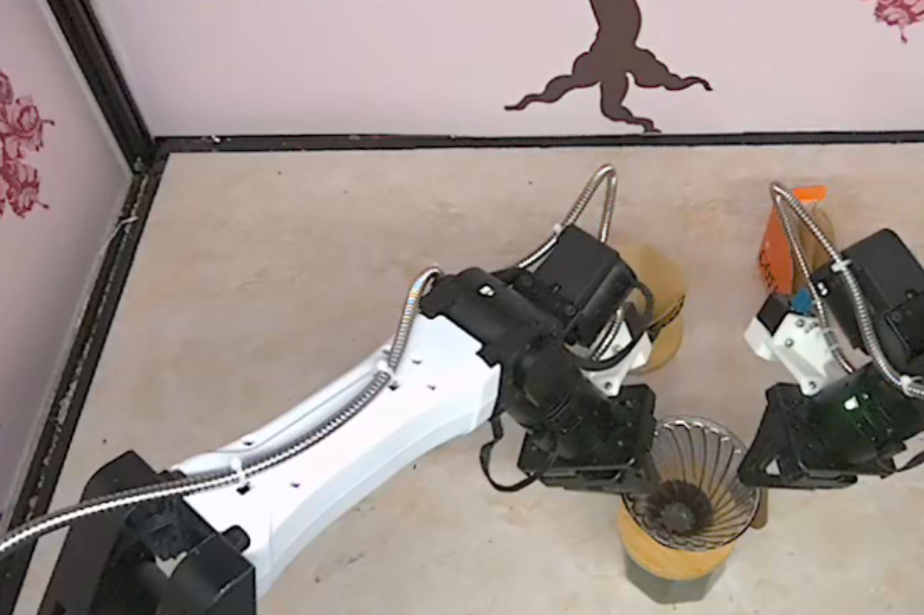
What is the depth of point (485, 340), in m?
0.577
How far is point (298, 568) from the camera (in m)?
0.894
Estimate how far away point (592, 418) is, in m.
0.702
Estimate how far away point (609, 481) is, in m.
0.721
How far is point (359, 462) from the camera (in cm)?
50.7
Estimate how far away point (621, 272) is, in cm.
68.7
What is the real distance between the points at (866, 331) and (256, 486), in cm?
39.0
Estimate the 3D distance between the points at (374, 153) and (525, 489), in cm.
65.9
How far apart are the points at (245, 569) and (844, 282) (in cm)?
39.4
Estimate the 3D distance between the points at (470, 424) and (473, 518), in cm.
38.7
